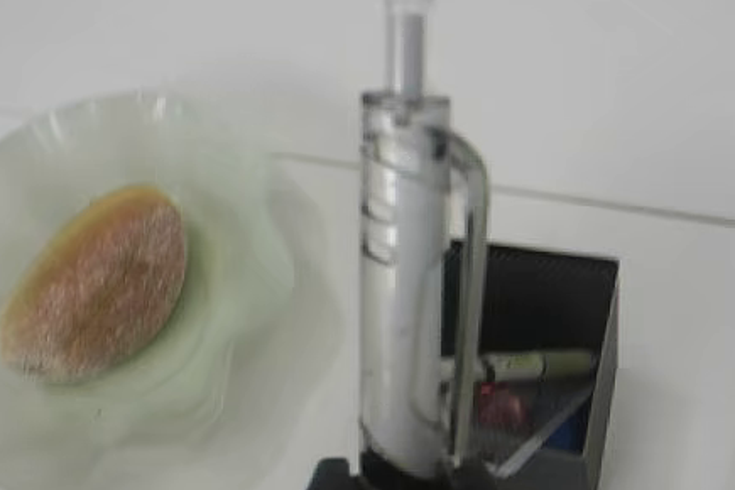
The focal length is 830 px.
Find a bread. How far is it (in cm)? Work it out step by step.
Position in the image: (98, 294)
Edge pixels: (32, 373), (172, 205)
Apparent span = √((172 − 32)² + (373 − 205)²) = 219 px
True span ≈ 11.1 cm
Depth = focal length × true span ÷ apparent span = 830 × 11.1 ÷ 219 = 42.1 cm
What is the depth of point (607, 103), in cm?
44.5
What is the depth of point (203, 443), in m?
0.425
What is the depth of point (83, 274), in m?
0.404
